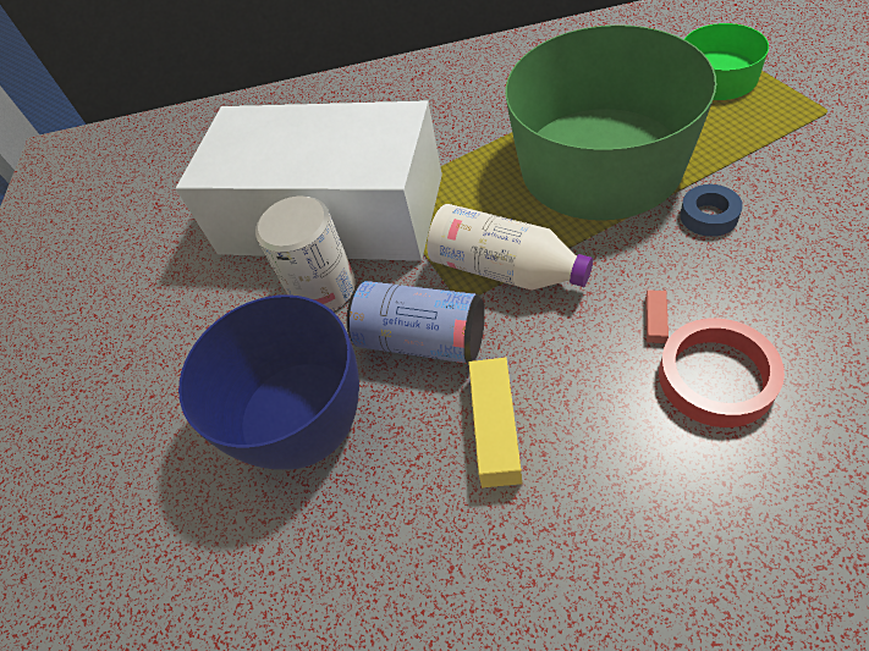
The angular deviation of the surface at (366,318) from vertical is 51 deg.
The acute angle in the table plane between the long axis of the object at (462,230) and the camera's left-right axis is 27 deg.
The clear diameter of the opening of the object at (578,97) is 21cm.
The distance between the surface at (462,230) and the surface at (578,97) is 28cm.
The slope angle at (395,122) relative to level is 0 deg.
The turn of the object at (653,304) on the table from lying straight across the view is 80 deg.
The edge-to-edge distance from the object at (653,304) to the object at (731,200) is 9cm.
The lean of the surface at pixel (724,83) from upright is 1 deg.
